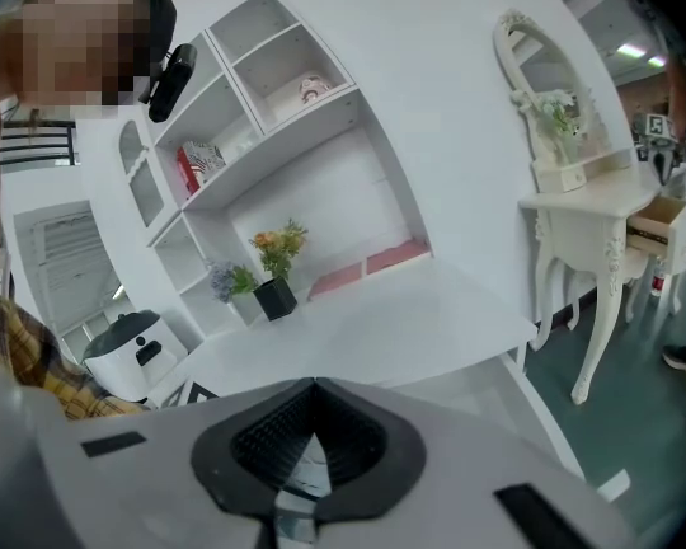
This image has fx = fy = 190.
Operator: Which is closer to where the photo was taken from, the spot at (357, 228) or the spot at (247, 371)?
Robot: The spot at (247, 371).
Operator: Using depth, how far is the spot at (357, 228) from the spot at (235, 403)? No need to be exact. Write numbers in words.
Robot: Twenty-nine inches.
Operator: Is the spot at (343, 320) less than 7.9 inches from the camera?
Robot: No.
